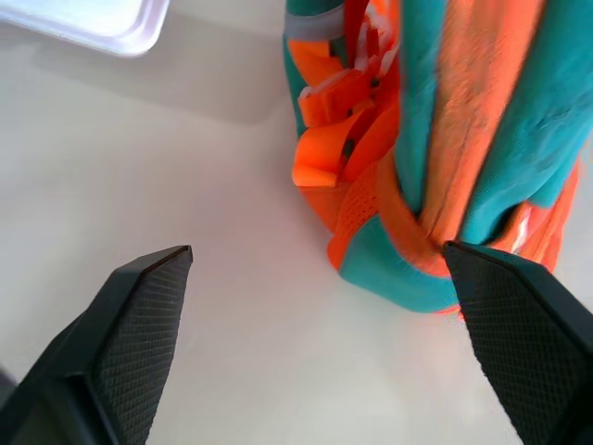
Input: Pixel column 478, row 239 vs pixel column 588, row 75: is the first one nearer the camera? Answer yes or no.
Output: No.
Input: checking depth order, pixel column 124, row 388 or the backpack at pixel column 462, row 140 nearer the camera?
Output: Should be pixel column 124, row 388.
Input: Looking at this photo, what's the depth of pixel column 527, row 229, in inches?
Output: Close to 4.2in.
Input: The backpack at pixel column 462, row 140 to pixel column 409, row 84, how far, in inches?
Output: Around 0.7in, point to point.
Input: How far is pixel column 527, row 229 located from pixel column 518, row 107, in inches?
Output: Just about 1.6in.
